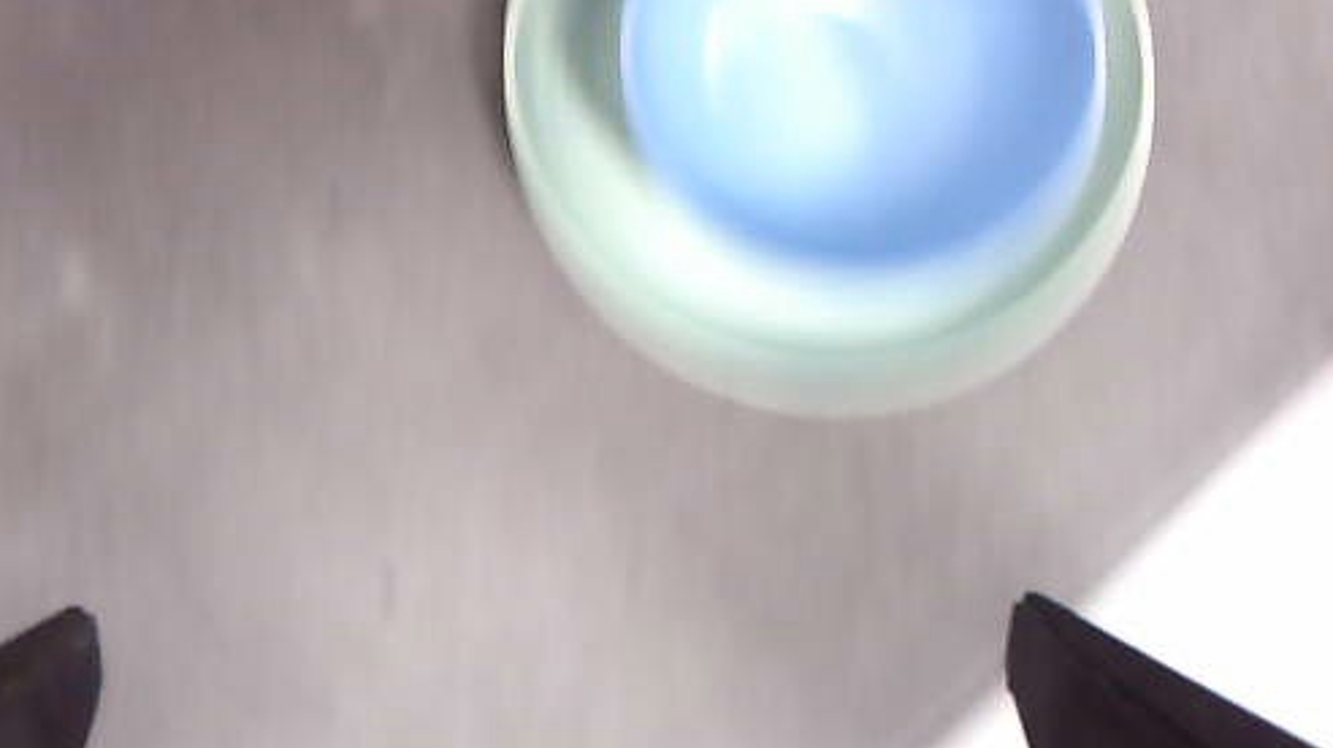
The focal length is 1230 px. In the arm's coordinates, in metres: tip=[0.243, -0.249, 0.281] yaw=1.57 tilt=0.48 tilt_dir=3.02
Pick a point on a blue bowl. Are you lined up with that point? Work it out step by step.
Blue bowl: pixel (868, 33)
Going straight down, the gripper lands at: (515, 534)
Error right in the picture ~ 0.113 m
Error up in the picture ~ 0.157 m
Picture right, in the arm's axes = (cos(yaw), sin(yaw)) = (cos(1.57), sin(1.57)) = (0.001, 1.000)
Picture up, in the arm's axes = (-sin(yaw), cos(yaw)) = (-1.000, 0.001)
Move = error right * picture right + error up * picture up = 0.113 * (0.001, 1.000) + 0.157 * (-1.000, 0.001) = (-0.157, 0.113) m
New position = tip + move = (0.243, -0.249) + (-0.157, 0.113) = (0.086, -0.136) m
Length of the move = sqrt((-0.157)**2 + 0.113**2) = 0.193 m
Lined up (within 0.02 m)? 0.193 >= 0.02, so no
